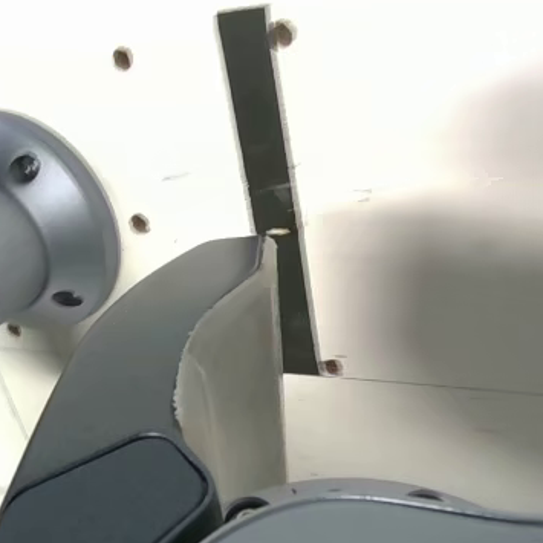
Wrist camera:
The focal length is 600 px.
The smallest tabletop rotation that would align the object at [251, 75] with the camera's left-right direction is 79°.
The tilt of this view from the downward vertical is 33°.
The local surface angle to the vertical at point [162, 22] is 90°.
